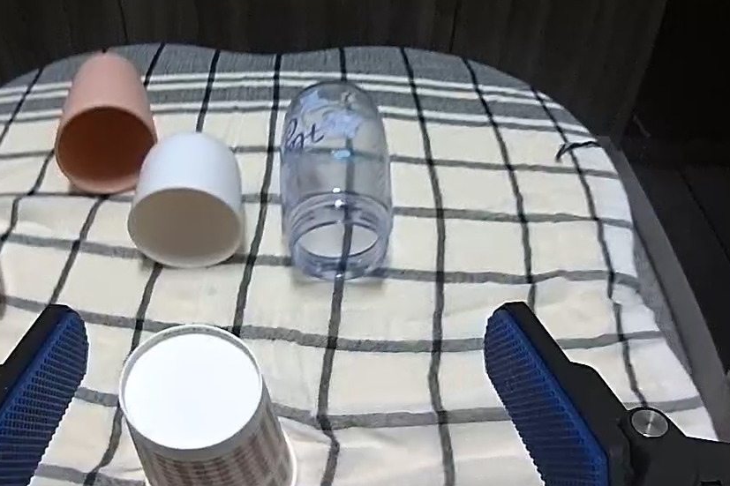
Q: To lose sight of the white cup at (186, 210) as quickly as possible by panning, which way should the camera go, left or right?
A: right
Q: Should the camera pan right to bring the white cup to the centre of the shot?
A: no
